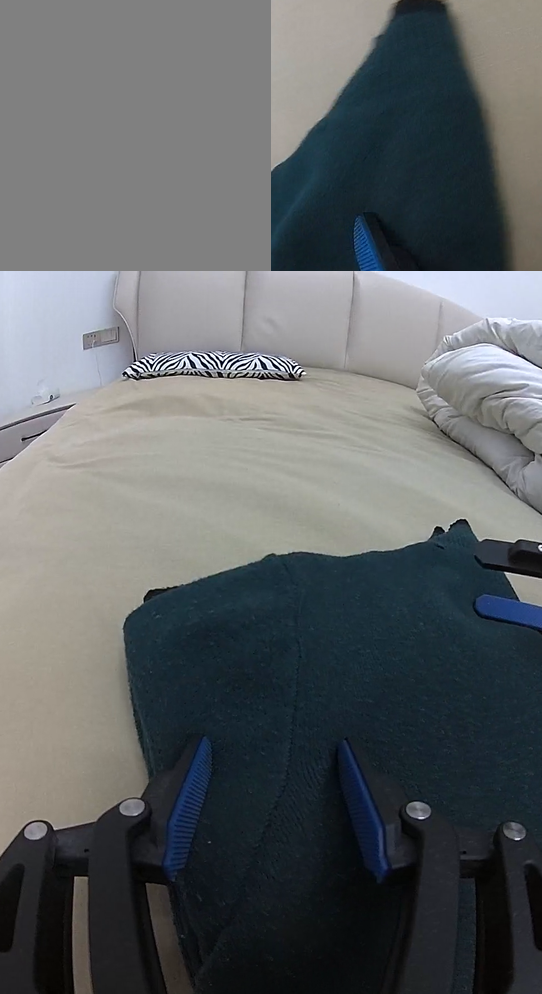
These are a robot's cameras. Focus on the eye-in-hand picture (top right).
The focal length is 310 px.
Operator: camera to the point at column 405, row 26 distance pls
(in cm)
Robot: 16.7 cm
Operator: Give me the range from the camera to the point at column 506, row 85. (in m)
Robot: 0.130 m
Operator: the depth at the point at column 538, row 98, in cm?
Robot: 12.0 cm
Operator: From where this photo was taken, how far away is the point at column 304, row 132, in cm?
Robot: 21.2 cm
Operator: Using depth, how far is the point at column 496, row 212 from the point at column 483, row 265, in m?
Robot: 0.020 m
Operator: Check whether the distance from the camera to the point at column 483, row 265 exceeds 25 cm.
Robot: no
